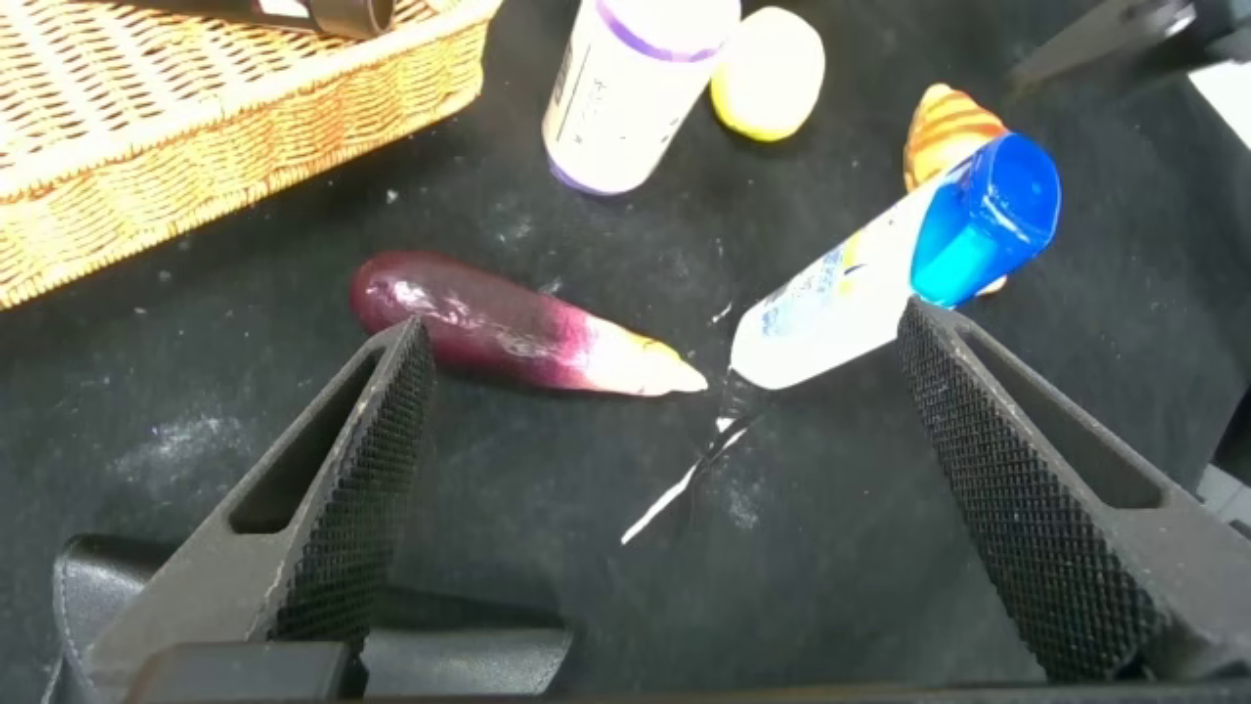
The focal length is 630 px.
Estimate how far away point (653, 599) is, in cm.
28.8
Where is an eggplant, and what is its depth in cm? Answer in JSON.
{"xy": [497, 327], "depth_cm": 26.8}
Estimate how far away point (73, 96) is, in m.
0.272
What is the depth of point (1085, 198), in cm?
48.8
